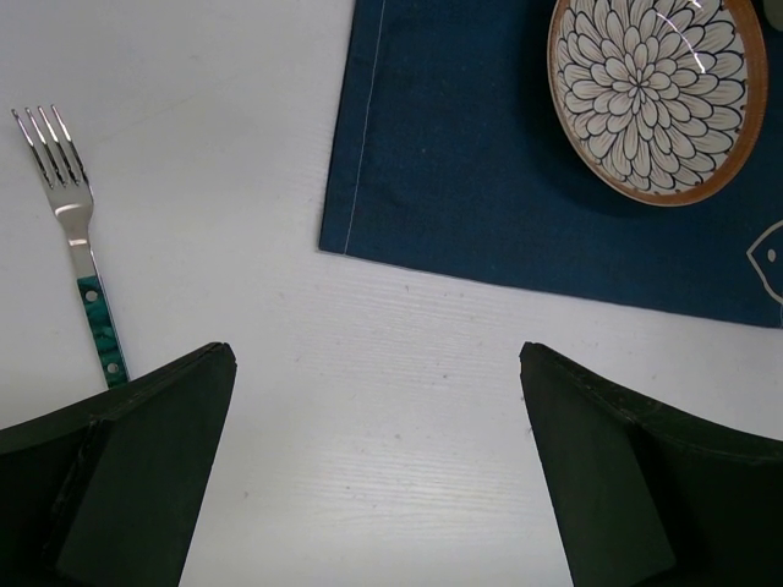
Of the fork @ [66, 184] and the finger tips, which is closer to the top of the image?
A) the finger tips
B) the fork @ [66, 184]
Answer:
B) the fork @ [66, 184]
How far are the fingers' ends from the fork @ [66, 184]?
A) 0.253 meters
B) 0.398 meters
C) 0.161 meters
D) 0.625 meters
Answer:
A) 0.253 meters
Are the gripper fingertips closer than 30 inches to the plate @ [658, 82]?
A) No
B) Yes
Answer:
B) Yes
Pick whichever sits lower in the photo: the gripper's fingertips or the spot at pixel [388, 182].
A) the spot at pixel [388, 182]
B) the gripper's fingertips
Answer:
B) the gripper's fingertips
